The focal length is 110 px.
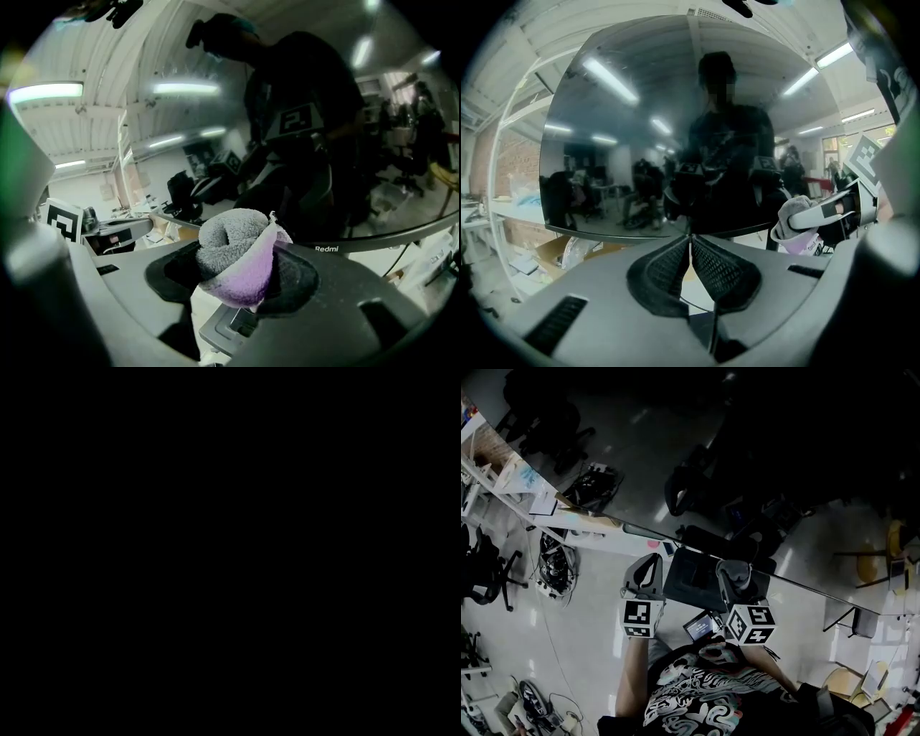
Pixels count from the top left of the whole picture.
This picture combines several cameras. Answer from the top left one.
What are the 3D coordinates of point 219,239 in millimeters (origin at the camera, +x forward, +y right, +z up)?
(80, -10, -44)

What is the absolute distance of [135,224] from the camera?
6.69 inches

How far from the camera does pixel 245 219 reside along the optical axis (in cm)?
8.4

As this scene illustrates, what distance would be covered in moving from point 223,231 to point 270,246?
0.125ft

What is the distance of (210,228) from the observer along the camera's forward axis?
0.086m

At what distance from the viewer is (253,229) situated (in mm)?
80

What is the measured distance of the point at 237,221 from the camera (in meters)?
0.085

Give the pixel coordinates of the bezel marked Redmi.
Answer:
[337,248]

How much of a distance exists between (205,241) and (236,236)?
0.025m

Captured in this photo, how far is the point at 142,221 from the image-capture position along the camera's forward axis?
0.177 m

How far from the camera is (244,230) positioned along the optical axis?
0.079m

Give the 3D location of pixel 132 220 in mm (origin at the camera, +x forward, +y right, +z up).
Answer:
(172, -203, -75)

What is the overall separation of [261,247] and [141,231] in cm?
23.8

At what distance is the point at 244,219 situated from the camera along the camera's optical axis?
0.278ft

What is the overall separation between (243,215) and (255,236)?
20mm
